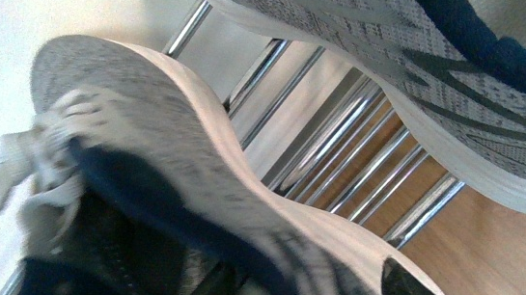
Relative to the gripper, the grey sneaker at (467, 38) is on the right.
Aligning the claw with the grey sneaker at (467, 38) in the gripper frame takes 3.1 cm to the right and 5.7 cm up.
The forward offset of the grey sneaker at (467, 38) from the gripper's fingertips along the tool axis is 0.5 cm.
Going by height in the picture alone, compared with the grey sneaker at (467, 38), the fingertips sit lower.
